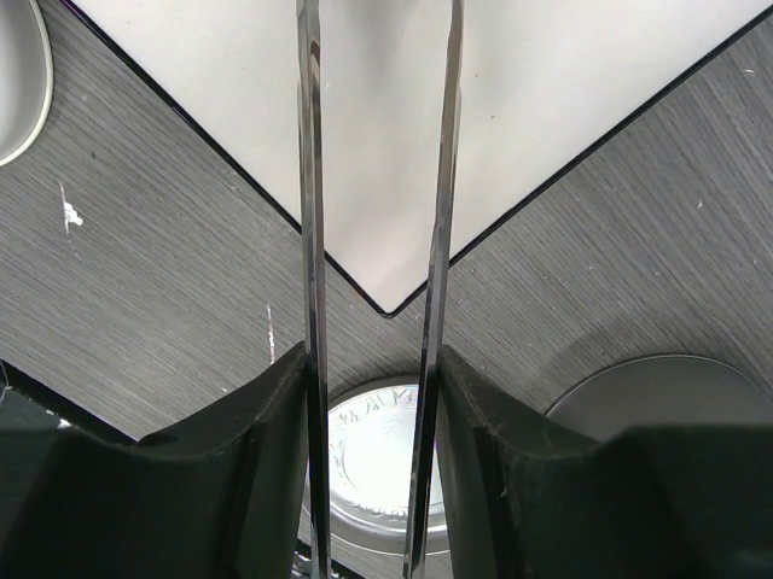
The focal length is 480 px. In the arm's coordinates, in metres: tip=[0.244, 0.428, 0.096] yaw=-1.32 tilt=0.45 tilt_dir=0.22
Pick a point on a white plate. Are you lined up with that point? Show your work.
White plate: pixel (25, 48)
Where the gripper would land: (373, 283)
Gap right in the image ≈ -0.125 m
Gap up in the image ≈ 0.089 m
Image right, in the arm's axes = (cos(yaw), sin(yaw)) = (cos(-1.32), sin(-1.32)) = (0.248, -0.969)
Image up, in the arm's axes = (-sin(yaw), cos(yaw)) = (0.969, 0.248)
Move = gap right * image right + gap up * image up = -0.125 * (0.248, -0.969) + 0.089 * (0.969, 0.248) = (0.055, 0.143) m
Goal = tip + move = (0.244, 0.428) + (0.055, 0.143) = (0.299, 0.571) m
Distance to move = sqrt(0.055^2 + 0.143^2) = 0.153 m
Lined up (within 0.02 m)? 0.153 >= 0.02, so no
